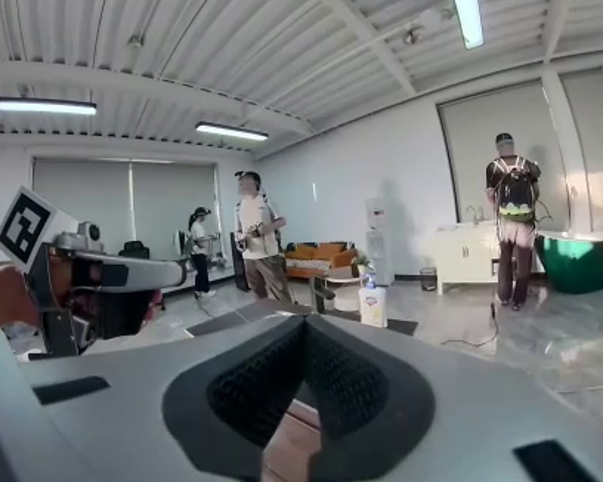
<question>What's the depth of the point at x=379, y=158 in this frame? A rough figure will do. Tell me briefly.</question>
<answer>The depth is 3.2 metres.</answer>
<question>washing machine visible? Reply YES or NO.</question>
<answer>NO</answer>
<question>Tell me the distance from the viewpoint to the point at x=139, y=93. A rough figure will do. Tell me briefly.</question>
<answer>I'd say 1.8 metres.</answer>
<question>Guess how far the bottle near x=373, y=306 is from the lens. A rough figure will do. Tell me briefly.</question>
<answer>Roughly 0.7 metres.</answer>
